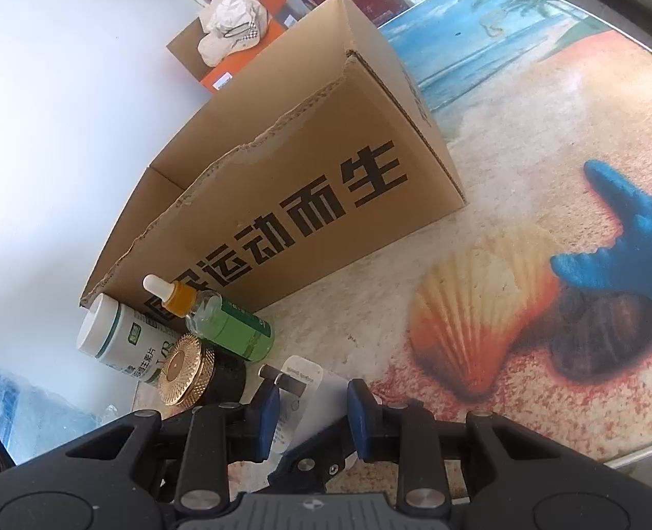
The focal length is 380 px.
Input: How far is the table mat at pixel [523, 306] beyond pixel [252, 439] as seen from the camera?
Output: 6.9 centimeters
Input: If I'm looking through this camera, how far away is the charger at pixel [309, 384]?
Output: 13.7 centimeters
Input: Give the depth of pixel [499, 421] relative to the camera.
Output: 7.9 centimeters
